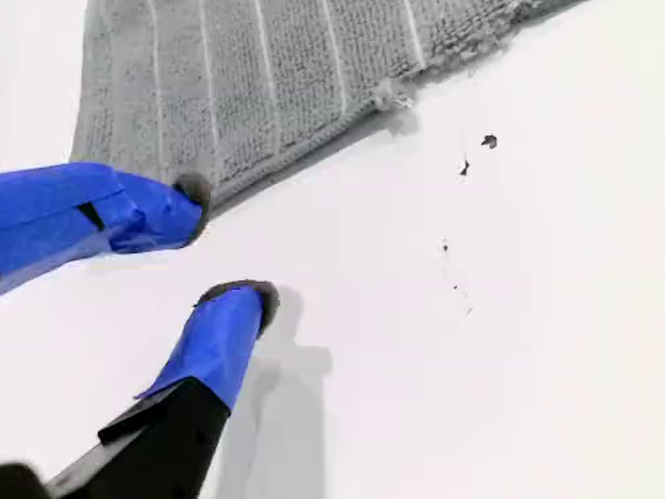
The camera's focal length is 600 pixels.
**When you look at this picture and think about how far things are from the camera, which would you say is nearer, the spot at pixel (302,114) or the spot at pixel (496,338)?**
The spot at pixel (496,338)

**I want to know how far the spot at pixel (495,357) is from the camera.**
13.2 centimetres

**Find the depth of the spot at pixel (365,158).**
16.7 centimetres

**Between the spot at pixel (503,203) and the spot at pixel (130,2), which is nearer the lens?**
The spot at pixel (503,203)

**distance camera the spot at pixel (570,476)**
11.8 centimetres

